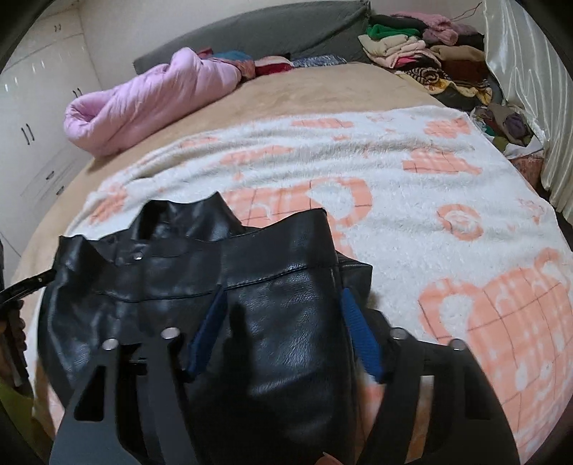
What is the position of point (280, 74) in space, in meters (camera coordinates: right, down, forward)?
(-0.029, -0.969, 1.074)

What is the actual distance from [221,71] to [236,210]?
1.016 m

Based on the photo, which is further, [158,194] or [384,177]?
[158,194]

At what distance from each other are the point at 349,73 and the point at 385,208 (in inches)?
39.80

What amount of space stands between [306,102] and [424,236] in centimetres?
52.9

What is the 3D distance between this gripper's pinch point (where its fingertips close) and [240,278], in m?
0.036

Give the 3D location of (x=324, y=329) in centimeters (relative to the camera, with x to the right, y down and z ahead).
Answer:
(2.1, 5.2, 11.0)

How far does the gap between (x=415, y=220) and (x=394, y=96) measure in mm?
556

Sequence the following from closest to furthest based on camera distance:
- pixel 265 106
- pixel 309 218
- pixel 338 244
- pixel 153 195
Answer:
1. pixel 309 218
2. pixel 338 244
3. pixel 153 195
4. pixel 265 106

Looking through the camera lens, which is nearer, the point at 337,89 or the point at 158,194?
the point at 158,194

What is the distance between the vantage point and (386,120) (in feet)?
1.275

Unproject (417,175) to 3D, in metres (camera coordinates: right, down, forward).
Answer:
(0.180, -0.080, 0.251)

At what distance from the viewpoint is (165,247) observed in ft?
0.672

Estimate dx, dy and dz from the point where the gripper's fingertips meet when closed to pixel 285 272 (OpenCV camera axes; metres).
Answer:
(0.000, -0.012, 0.009)

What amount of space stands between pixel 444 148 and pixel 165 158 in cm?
54.5

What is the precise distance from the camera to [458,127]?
32.3 centimetres

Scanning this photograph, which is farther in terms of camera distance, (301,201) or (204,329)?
(301,201)

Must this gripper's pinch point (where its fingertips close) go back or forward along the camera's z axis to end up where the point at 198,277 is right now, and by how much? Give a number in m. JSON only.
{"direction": "forward", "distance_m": 0.030}

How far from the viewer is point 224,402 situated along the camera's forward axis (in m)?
0.088

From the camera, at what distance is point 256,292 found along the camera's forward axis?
13.7 cm

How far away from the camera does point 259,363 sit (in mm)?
106

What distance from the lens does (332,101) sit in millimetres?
528

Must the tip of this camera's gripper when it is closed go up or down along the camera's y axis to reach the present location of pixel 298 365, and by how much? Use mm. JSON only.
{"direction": "down", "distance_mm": 33}

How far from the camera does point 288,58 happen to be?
1296 mm

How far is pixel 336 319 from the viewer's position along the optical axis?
0.113m

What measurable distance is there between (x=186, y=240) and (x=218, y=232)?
3.6 centimetres

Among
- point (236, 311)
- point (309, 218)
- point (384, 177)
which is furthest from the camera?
point (384, 177)
